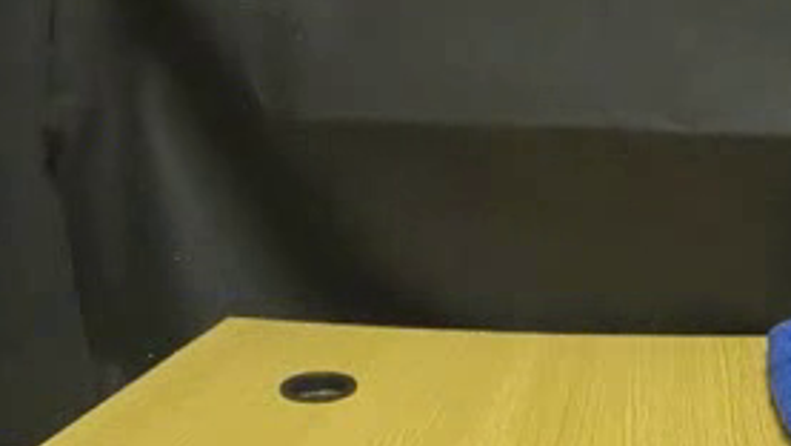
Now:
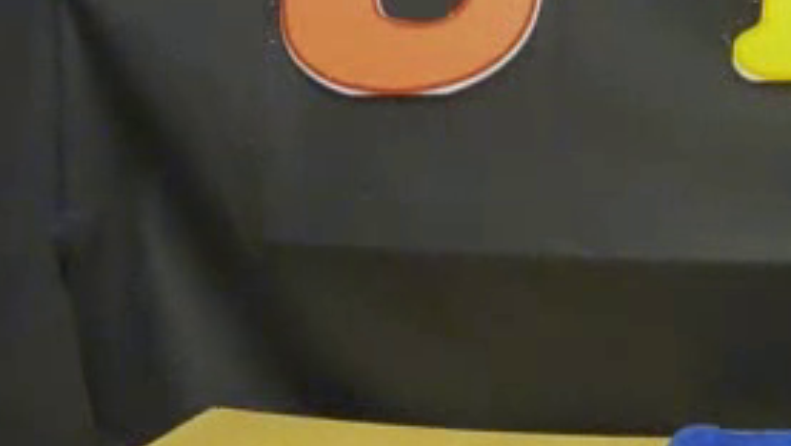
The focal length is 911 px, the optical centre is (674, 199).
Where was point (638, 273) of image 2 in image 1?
[731, 153]
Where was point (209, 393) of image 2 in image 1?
[222, 297]
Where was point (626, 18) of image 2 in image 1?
out of view
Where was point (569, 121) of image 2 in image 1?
out of view
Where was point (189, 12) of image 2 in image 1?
out of view
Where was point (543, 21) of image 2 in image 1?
out of view
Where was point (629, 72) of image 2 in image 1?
out of view
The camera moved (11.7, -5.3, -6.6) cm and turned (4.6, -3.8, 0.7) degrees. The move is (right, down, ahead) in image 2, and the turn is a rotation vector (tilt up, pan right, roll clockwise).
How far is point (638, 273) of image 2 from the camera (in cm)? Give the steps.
Match in image 1: (731, 153)
Lens distortion: too large to triangulate
Estimated depth ≈ 74.3 cm
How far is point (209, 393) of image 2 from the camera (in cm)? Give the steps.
Match in image 1: (222, 297)
Lens distortion: too large to triangulate
Estimated depth ≈ 81.6 cm
